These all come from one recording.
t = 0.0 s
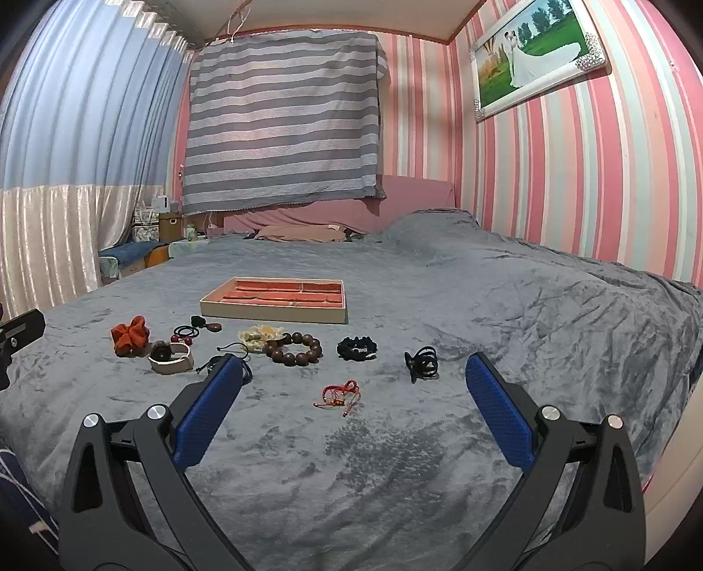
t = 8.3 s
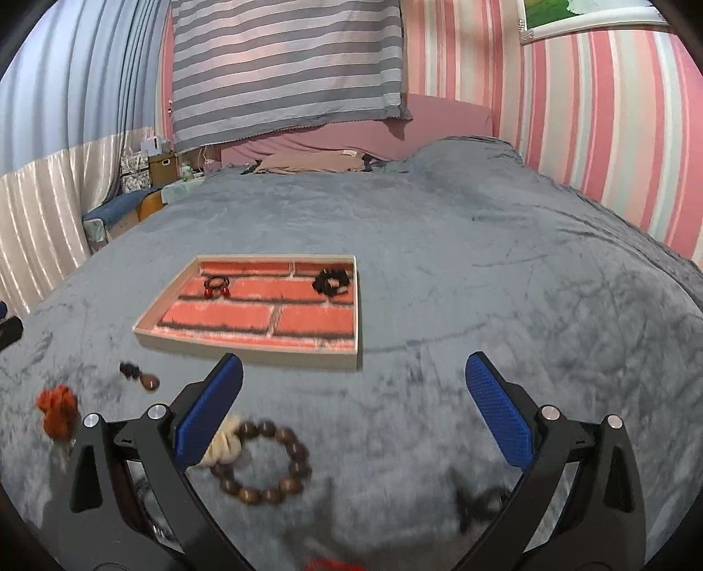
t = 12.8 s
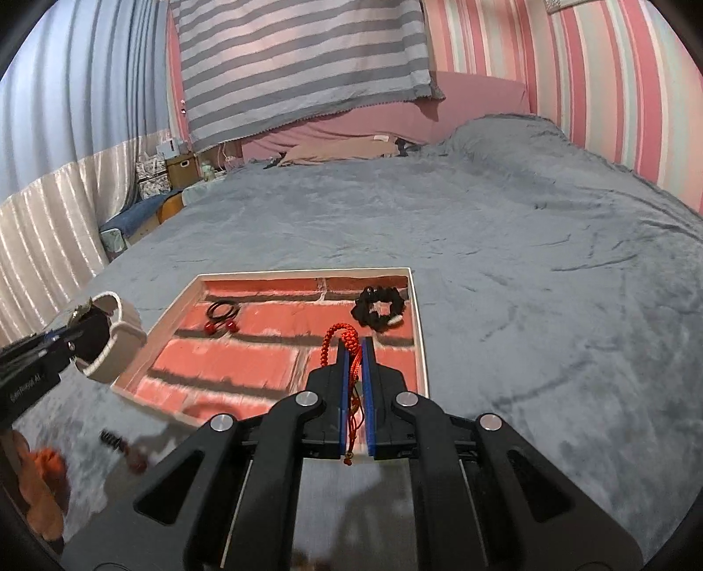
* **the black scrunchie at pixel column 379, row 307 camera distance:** 34 cm
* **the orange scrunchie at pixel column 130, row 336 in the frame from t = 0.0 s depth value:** 34 cm
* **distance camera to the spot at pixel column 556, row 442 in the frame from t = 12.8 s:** 15 cm
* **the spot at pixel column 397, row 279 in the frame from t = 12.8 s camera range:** 36 cm
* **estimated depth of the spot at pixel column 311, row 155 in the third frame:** 138 cm
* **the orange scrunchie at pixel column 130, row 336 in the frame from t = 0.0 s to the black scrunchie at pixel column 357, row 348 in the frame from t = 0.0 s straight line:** 41 cm
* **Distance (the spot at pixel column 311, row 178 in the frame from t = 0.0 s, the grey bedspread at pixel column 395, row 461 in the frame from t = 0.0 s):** 215 cm
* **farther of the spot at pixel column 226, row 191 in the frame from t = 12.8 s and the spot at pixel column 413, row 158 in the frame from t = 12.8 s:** the spot at pixel column 413, row 158 in the frame from t = 12.8 s
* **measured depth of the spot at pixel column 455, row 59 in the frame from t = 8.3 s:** 142 cm
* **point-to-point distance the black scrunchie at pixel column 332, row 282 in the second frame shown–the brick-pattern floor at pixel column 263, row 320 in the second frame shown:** 14 cm
